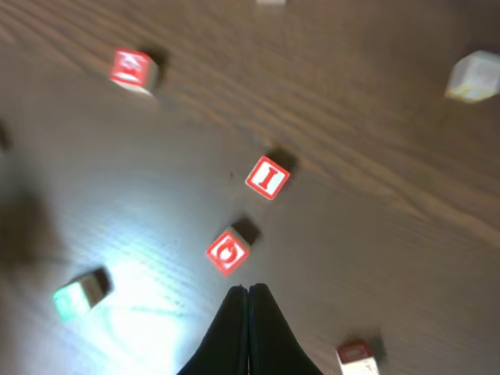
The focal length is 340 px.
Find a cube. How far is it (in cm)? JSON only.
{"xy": [479, 73], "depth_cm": 29.3}
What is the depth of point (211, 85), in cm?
33.5
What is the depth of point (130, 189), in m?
0.34
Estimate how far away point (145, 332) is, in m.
0.35
